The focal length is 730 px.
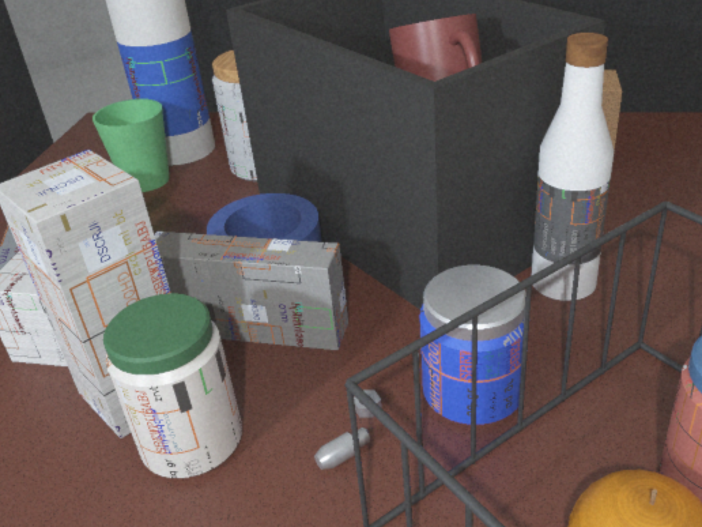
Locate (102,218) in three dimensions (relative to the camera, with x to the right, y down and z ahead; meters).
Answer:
(-0.163, -0.030, 0.490)

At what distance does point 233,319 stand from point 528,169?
0.948ft

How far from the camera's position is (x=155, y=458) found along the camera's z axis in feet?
1.714

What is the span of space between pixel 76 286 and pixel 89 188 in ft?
0.215

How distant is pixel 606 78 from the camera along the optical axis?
837mm

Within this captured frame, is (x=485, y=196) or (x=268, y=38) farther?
(x=268, y=38)

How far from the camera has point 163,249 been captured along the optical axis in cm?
62.6

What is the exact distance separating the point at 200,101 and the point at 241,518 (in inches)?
22.79

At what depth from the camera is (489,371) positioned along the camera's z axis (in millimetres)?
513

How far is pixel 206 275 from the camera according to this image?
618 mm

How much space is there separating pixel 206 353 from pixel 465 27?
371mm

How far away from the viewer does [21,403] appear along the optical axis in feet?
2.022

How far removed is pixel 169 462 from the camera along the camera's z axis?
0.521 meters

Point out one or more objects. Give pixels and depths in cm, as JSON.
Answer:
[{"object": "plug", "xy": [340, 450], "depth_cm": 52.5}, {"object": "jar", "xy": [456, 346], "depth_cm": 50.7}, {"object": "bottle", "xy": [574, 173], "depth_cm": 58.6}]

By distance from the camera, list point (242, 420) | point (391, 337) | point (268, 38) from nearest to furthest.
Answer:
1. point (242, 420)
2. point (391, 337)
3. point (268, 38)

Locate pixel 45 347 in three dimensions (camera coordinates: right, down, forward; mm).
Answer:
(-260, 72, 639)

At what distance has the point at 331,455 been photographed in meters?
0.522

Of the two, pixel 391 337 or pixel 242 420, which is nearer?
pixel 242 420
